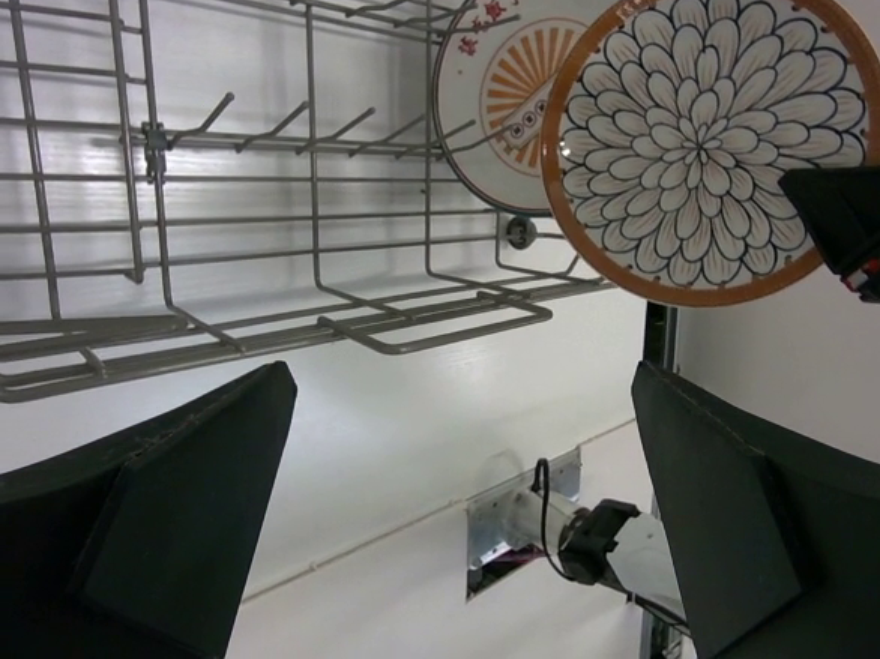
**Is the plate seen at (723, 80) left or right of the gripper, and by how much?
A: left 6 inches B: right 6 inches**
B

**Under 30 inches from my fingertips to the rack seen at (84, 324)?
A: No B: Yes**
B

